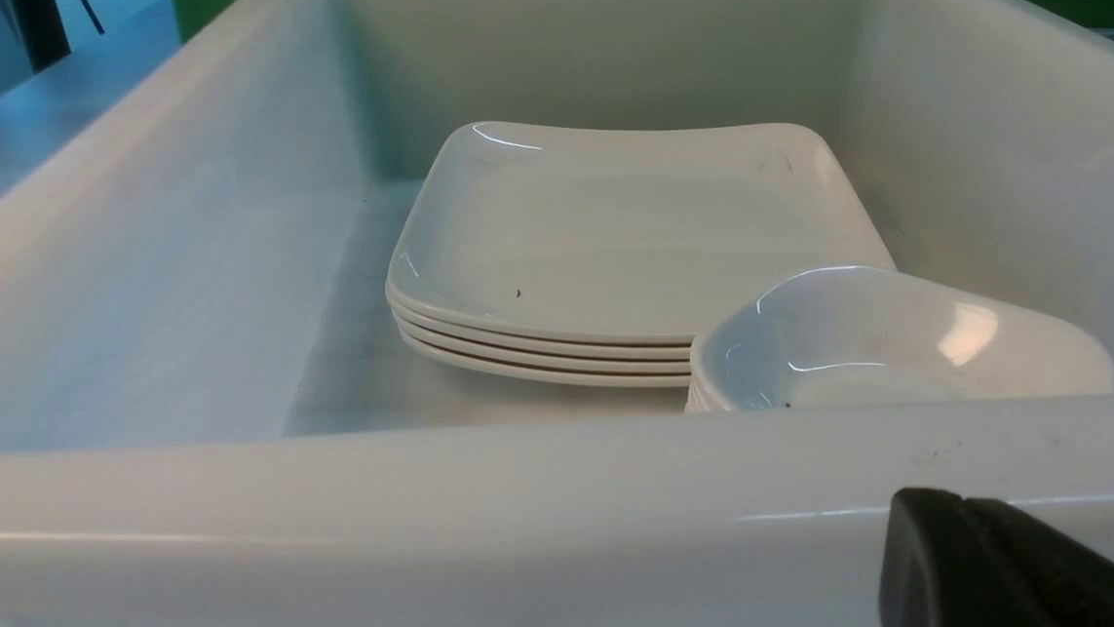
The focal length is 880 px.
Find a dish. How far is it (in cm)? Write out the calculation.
Pixel: (595, 235)
Opposite edges: (403, 233), (877, 235)
Span in the image = sqrt((877 - 403)^2 + (235 - 233)^2) = 474 px
Actual span ≈ 24.2 cm
Distance = focal length * actual span / span in the image = 880 * 24.2 / 474 = 44.9 cm
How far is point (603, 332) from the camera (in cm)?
35.7
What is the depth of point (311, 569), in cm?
13.2
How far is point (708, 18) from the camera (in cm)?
56.7
